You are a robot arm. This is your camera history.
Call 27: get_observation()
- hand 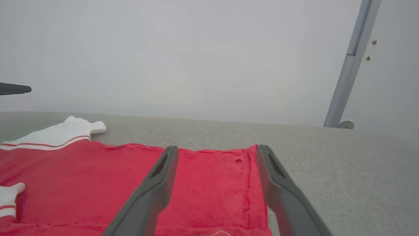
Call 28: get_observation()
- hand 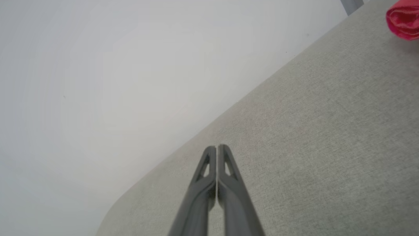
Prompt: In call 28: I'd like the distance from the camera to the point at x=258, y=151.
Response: That's 0.261 meters.

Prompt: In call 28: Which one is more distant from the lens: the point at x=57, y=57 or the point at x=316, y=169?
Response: That's the point at x=57, y=57.

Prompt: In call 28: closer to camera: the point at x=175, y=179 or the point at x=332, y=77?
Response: The point at x=332, y=77 is closest.

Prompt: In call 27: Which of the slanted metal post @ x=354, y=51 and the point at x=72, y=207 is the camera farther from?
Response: It would be the slanted metal post @ x=354, y=51.

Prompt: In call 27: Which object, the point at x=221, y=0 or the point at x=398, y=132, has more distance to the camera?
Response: My answer is the point at x=398, y=132.

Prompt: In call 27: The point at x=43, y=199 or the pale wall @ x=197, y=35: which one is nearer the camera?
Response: The point at x=43, y=199.

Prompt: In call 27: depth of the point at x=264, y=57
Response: Around 0.471 meters.

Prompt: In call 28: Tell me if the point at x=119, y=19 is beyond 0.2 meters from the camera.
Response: yes

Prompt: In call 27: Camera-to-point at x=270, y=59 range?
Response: Approximately 0.472 meters.

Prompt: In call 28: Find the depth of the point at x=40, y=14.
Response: Its depth is about 0.388 meters.

